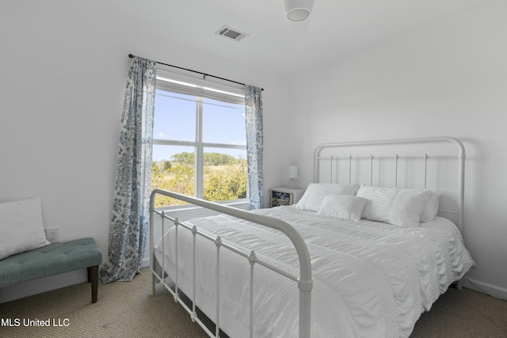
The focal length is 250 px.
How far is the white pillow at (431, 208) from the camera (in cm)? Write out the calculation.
Edge pixels: (436, 191), (424, 222)
Actual size ≈ 29.7 cm
Size in the image = √((436 - 424)² + (222 - 191)²) = 33 px
Depth = focal length · actual size / size in the image = 250 · 29.7 / 33 = 225.0 cm
